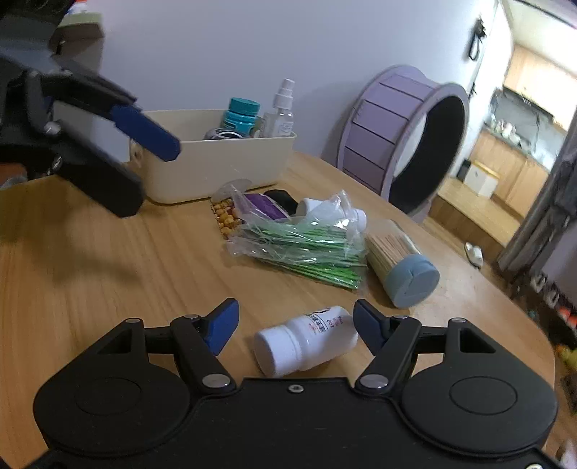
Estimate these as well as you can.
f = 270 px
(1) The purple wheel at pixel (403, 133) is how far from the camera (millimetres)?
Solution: 896 mm
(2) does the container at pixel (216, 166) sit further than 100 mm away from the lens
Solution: yes
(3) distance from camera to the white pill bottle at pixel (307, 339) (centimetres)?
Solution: 14.0 cm
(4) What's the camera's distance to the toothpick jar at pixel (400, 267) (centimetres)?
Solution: 21.3 cm
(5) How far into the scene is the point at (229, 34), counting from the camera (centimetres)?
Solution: 65.5 cm
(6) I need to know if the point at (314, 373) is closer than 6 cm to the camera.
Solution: no
